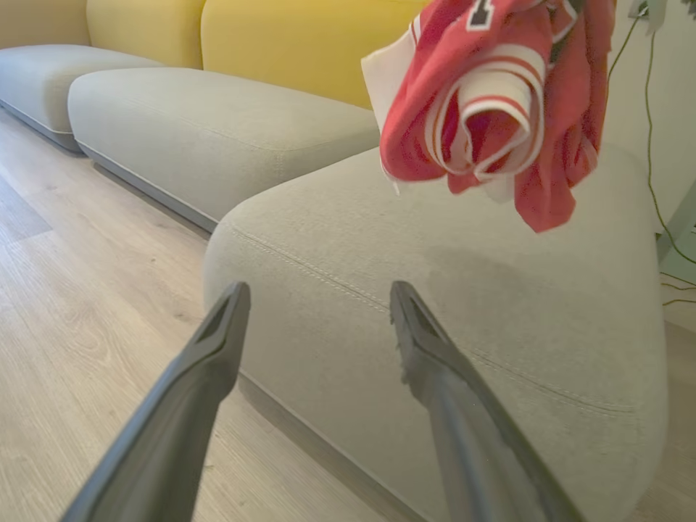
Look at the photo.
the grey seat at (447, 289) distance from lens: 0.36 m.
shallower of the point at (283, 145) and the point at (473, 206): The point at (473, 206).
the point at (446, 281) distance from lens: 0.36 m.
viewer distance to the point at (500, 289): 0.36 m.
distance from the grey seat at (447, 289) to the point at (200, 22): 1.76 m.
